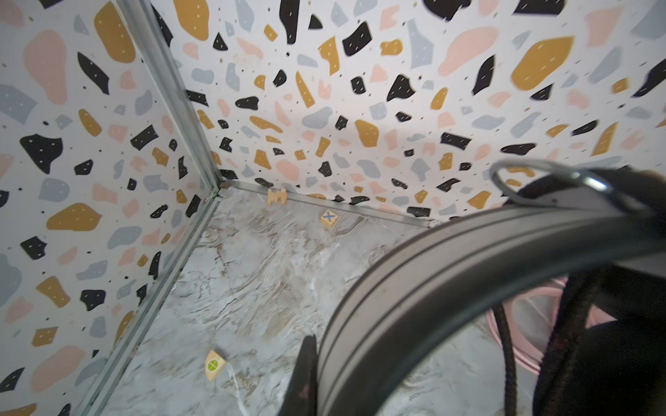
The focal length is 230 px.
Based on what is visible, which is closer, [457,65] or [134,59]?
[457,65]

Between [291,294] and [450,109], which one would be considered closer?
[450,109]

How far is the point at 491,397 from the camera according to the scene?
38.2 centimetres

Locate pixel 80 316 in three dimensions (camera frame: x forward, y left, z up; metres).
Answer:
(0.364, 0.387, -0.142)

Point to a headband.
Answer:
(468,252)

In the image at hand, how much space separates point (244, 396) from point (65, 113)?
0.45m

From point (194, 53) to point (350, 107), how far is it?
0.902 feet

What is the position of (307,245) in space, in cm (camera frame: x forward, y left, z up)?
(51.4, 4.7, -5.5)

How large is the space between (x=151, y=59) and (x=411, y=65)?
0.42m

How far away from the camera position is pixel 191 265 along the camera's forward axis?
0.47 metres

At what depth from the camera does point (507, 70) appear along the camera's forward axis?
0.33 metres

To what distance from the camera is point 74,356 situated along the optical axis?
364 millimetres

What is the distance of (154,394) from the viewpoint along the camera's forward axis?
359mm

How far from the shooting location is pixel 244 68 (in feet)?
1.30

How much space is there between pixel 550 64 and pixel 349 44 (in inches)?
10.90

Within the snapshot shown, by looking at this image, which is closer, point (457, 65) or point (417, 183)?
point (457, 65)

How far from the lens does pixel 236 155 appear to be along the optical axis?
0.55 metres

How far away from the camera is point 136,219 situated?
1.408 feet
